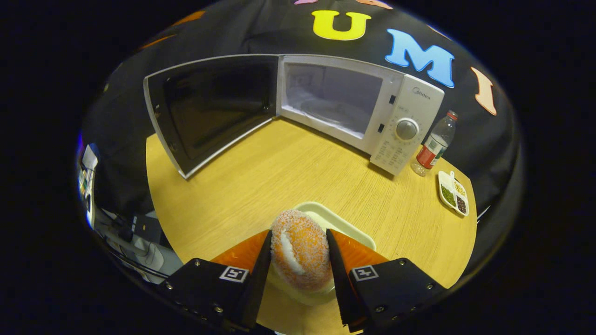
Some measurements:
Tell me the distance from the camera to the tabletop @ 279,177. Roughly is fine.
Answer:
The distance between the camera and the tabletop @ 279,177 comes out to 27cm.
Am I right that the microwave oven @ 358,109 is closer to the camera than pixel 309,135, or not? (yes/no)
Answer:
yes
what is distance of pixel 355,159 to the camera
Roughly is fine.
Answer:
The distance between the lens and pixel 355,159 is 34cm.
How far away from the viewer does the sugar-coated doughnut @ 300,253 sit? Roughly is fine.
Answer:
The sugar-coated doughnut @ 300,253 sits 10cm from the camera.
